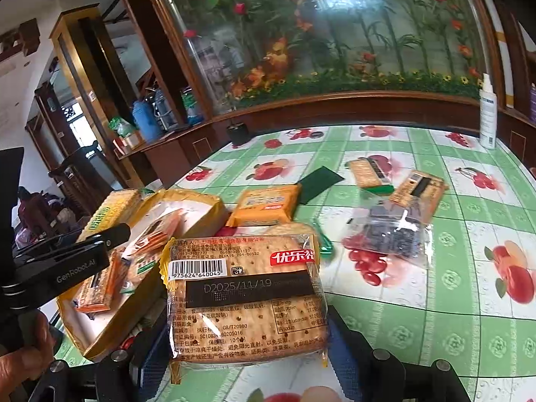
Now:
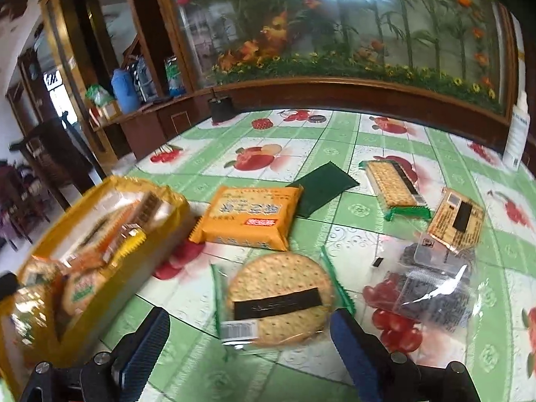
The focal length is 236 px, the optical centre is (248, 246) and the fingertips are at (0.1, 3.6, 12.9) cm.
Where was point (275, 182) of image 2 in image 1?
[283, 185]
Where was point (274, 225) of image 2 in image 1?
[282, 208]
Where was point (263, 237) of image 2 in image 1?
[274, 216]
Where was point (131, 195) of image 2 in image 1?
[176, 203]
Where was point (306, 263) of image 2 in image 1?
[301, 226]
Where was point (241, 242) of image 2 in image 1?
[261, 222]
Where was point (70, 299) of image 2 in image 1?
[135, 272]
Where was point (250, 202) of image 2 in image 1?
[266, 197]
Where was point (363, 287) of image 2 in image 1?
[342, 238]
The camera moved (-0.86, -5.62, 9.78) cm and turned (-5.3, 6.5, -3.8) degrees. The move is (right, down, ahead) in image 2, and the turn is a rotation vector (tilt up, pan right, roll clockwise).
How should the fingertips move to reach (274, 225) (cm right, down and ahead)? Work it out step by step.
Match in image 1: (282, 208)
Lens distortion: small
Without the rotation = (282, 208) rotated by (5.3, -6.5, 3.8) degrees = (259, 187)
Disparity in y = 187 - 225 = -38 px
Pixels from centre = 187 - 246 = -59 px
Depth = (focal length · move down - pixels from centre · move ahead) / disparity = (236 · (-5.62) - (-59) · 9.78) / (-38) = (-1326.32 - (-577.02)) / (-38) = -749.3 / (-38) = 19.7 cm
Right of the camera = (x - centre x) · depth / focal length = (274 - 248) · 19.7 / 236 = 2.2 cm
Down from the camera = (y - centre y) · depth / focal length = (225 - 246) · 19.7 / 236 = -1.8 cm
From the fingertips = (right, down, depth) - fingertips = (2.2, -1.8, 19.7) - (0.1, 3.6, 12.9) = (2.1, -5.4, 6.8) cm
If I closed now, would that point be between the fingertips? no
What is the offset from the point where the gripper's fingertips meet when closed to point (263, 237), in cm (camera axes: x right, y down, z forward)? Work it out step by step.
Match in image 1: (274, 216)
Lens distortion: small
Without the rotation = (274, 216) rotated by (5.3, -6.5, 3.8) degrees = (250, 195)
Disparity in y = 195 - 237 = -42 px
Pixels from centre = 195 - 246 = -51 px
Depth = (focal length · move down - pixels from centre · move ahead) / disparity = (236 · (-5.62) - (-51) · 9.78) / (-42) = (-1326.32 - (-498.78)) / (-42) = -827.54 / (-42) = 19.7 cm
Right of the camera = (x - centre x) · depth / focal length = (263 - 248) · 19.7 / 236 = 1.3 cm
Down from the camera = (y - centre y) · depth / focal length = (237 - 246) · 19.7 / 236 = -0.8 cm
From the fingertips = (right, down, depth) - fingertips = (1.3, -0.8, 19.7) - (0.1, 3.6, 12.9) = (1.2, -4.4, 6.8) cm
If I closed now, would that point be between the fingertips? no
